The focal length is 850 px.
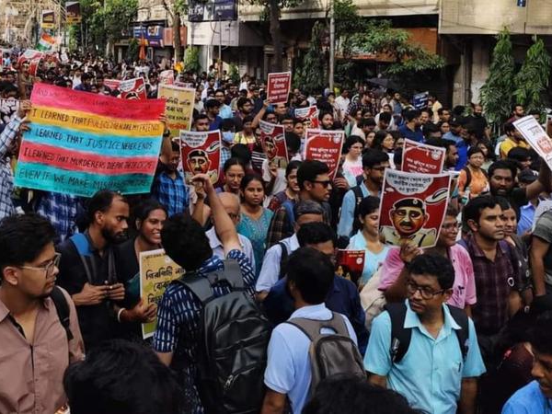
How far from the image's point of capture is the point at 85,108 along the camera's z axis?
5.89m

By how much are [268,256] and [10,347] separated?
2072mm

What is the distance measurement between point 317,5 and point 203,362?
28229 millimetres

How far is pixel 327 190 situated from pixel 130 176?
1.55 metres

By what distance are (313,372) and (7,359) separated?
4.01 ft

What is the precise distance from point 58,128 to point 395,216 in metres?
2.43

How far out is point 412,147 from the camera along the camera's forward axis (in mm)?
6911

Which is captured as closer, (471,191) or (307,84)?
(471,191)

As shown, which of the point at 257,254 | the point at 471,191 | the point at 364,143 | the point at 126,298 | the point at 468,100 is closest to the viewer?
the point at 126,298

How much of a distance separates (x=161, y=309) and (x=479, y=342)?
205 cm

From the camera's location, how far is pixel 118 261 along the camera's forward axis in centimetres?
477

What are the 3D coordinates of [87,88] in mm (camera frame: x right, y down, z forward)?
(-4353, -2735, 19605)

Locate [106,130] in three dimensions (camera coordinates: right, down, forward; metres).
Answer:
(-1.20, -0.54, 5.98)

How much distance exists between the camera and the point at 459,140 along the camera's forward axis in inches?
442

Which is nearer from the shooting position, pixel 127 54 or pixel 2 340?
pixel 2 340

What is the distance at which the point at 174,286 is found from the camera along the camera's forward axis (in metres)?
3.79

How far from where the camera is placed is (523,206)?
7319 millimetres

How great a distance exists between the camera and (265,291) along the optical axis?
491 cm

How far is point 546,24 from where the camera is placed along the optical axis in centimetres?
2024

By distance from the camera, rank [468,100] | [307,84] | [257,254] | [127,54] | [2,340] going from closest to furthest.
[2,340], [257,254], [468,100], [307,84], [127,54]

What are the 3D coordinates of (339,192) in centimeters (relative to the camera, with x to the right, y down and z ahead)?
(61, -14, 810)

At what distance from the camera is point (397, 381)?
3.85 metres
